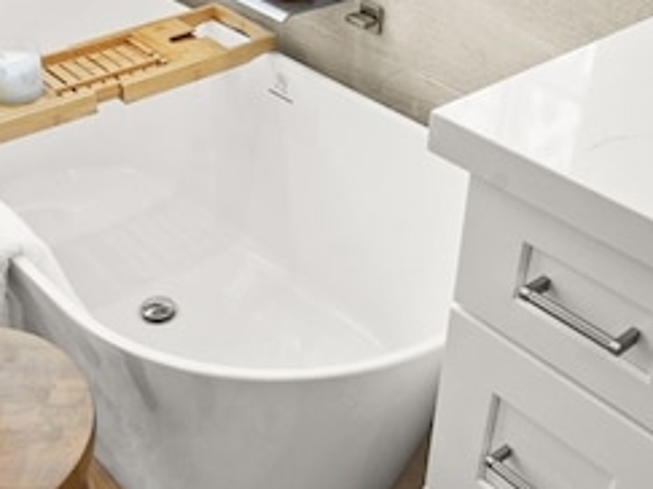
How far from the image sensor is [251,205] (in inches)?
83.8

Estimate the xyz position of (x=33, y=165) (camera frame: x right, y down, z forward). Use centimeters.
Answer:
(-69, -19, 214)

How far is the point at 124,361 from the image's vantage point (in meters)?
1.26

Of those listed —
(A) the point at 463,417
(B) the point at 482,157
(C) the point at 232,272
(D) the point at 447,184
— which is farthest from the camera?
(C) the point at 232,272

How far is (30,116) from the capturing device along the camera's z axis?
5.76ft

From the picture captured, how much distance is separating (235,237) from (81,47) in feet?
1.79

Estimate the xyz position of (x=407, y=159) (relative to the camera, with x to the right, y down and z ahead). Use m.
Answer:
(0.15, -0.16, 1.74)

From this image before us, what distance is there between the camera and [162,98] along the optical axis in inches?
83.1

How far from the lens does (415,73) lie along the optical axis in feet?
5.85

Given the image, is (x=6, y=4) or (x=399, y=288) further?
(x=6, y=4)

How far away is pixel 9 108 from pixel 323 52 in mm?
659

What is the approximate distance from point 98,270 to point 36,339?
0.84 m

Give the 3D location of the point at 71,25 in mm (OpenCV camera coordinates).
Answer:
(-651, -555, 2329)

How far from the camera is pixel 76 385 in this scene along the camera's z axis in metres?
1.13

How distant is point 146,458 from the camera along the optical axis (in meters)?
1.45

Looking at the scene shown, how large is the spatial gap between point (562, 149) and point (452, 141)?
0.10 meters

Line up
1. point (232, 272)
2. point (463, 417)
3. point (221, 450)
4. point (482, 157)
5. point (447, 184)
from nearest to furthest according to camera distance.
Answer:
point (482, 157)
point (463, 417)
point (221, 450)
point (447, 184)
point (232, 272)

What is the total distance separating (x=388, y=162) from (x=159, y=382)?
0.72 meters

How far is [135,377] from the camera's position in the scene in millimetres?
1269

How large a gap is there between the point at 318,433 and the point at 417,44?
31.9 inches

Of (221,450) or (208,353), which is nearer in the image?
(221,450)

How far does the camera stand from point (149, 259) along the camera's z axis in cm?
207

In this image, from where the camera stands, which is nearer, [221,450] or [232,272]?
[221,450]
